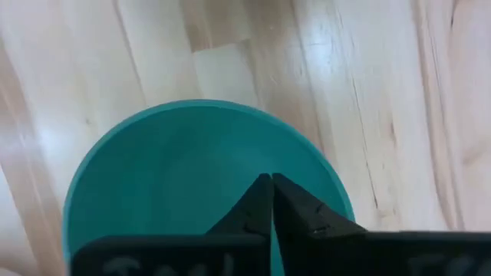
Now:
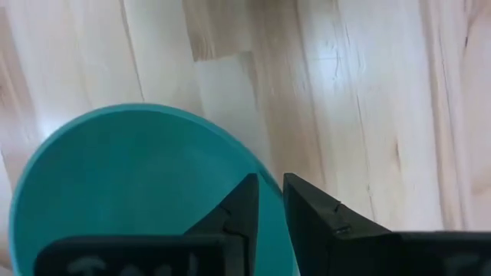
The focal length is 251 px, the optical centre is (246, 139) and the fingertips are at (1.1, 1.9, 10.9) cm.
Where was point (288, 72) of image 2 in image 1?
[286, 58]
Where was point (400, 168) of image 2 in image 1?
[395, 145]
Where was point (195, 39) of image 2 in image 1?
[191, 31]
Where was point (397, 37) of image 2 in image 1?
[388, 19]
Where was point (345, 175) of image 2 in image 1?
[345, 154]
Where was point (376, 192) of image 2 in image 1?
[374, 168]
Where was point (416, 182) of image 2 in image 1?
[411, 159]
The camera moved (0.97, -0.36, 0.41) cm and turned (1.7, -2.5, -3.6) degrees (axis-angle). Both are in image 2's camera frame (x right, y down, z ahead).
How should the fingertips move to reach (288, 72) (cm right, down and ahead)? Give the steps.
Same point in image 1: (286, 58)
Lens distortion: small, but the parallax is too slight for a reliable depth
Depth ~ 17.1 cm
Right of the camera = (x - centre x) * depth / focal length = (288 - 246) * 17.1 / 251 = 2.9 cm
Down from the camera = (y - centre y) * depth / focal length = (72 - 139) * 17.1 / 251 = -4.6 cm
From the fingertips = (right, down, depth) - fingertips = (2.9, -4.6, 17.1) - (1.1, 1.9, 10.9) = (1.8, -6.5, 6.2) cm
Between the fingers? no
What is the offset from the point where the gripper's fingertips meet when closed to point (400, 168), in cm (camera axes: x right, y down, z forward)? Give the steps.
Same point in image 1: (395, 145)
Lens distortion: small
Without the rotation = (395, 145) rotated by (-1.7, 2.5, 3.6) degrees = (410, 163)
Shift in x = 410 - 400 = 10 px
Pixels from centre = 410 - 246 = 164 px
Depth = (focal length * move right - pixels from centre * move ahead) / shift = (251 * 0.97 - 164 * 0.41) / 10 = (243.47 - 67.24) / 10 = 176.23 / 10 = 17.6 cm
Right of the camera = (x - centre x) * depth / focal length = (400 - 246) * 17.6 / 251 = 10.8 cm
Down from the camera = (y - centre y) * depth / focal length = (168 - 139) * 17.6 / 251 = 2.0 cm
From the fingertips = (right, down, depth) - fingertips = (10.8, 2.0, 17.6) - (1.1, 1.9, 10.9) = (9.7, 0.1, 6.7) cm
Between the fingers? no
